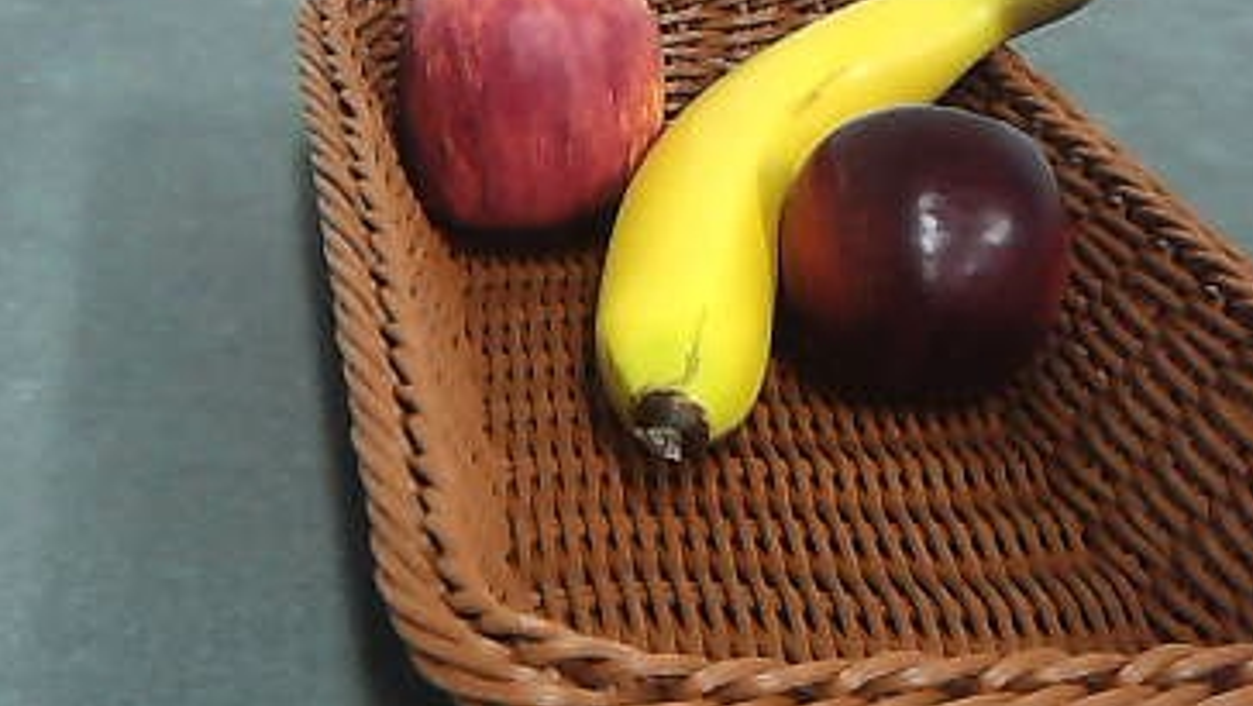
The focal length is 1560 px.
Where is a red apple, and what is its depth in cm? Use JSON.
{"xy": [531, 111], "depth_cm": 37.7}
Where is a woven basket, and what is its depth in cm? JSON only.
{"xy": [1178, 576], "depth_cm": 31.1}
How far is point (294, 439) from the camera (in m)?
0.352
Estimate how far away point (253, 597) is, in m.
0.307
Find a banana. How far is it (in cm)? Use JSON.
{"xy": [690, 266], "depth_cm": 33.7}
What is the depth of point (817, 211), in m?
0.350
